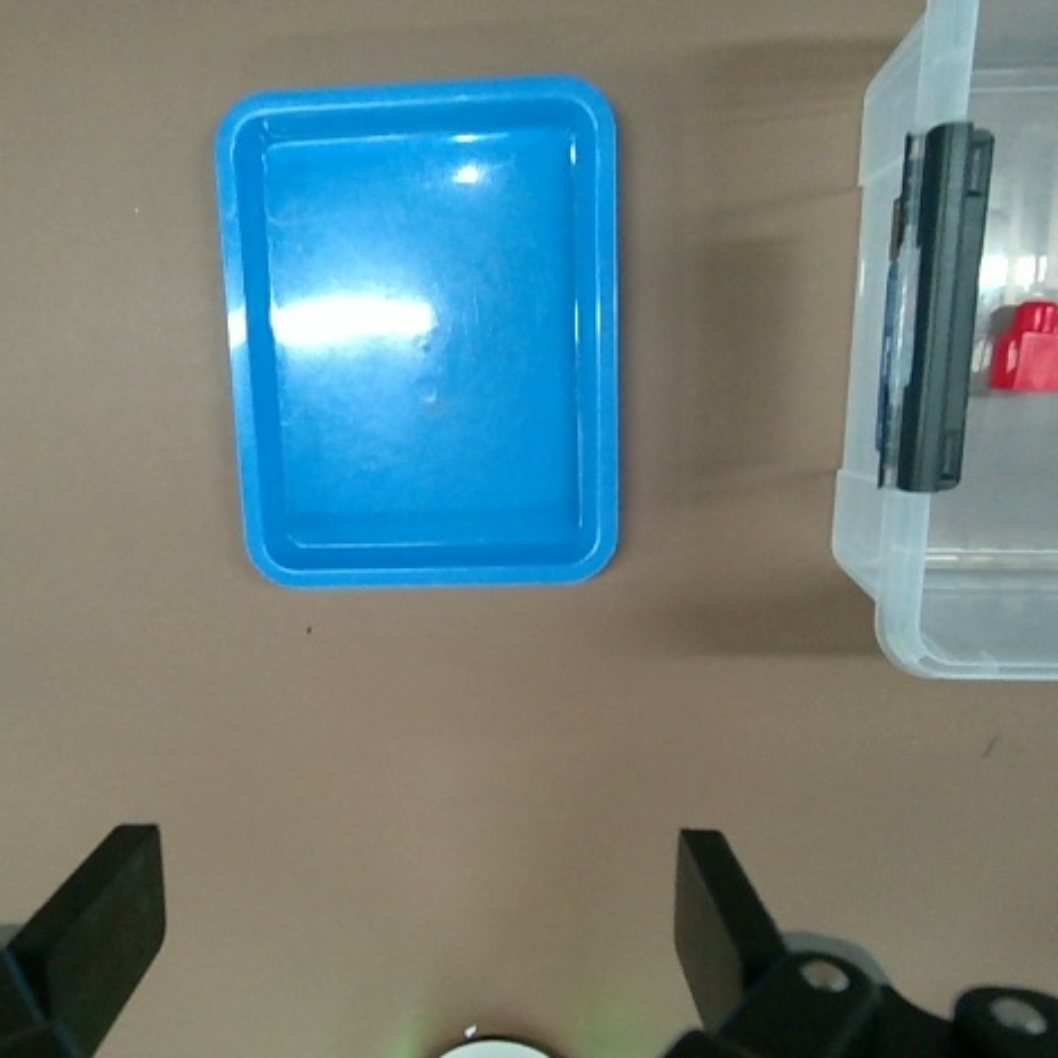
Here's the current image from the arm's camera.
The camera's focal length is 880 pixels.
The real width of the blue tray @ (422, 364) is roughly 0.265 m.
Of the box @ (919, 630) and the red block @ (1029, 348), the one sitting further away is the red block.
